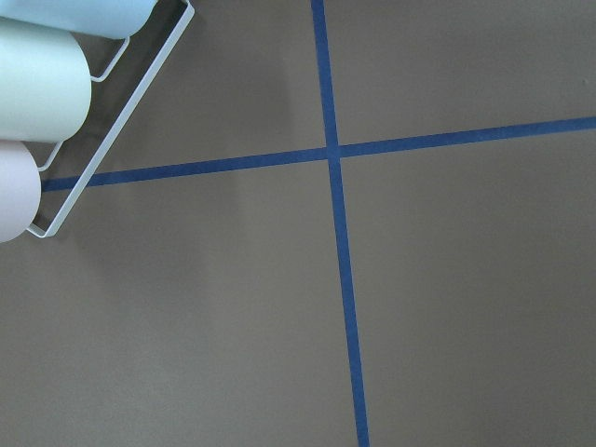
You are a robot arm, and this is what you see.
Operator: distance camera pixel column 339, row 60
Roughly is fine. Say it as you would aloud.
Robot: three hundred forty-eight millimetres
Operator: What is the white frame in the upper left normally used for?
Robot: It looks like a rack, which is normally used for holding or storing things.
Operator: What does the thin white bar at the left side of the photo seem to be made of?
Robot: It seems to be made of metal with a white coating.
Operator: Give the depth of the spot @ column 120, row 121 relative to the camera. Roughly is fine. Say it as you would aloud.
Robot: three hundred fifty-five millimetres
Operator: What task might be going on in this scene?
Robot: Possibly placing or picking up the white rounded items
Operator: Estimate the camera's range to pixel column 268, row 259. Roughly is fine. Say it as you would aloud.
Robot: three hundred sixty-five millimetres
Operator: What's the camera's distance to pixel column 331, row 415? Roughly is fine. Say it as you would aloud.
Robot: three hundred seventy-seven millimetres
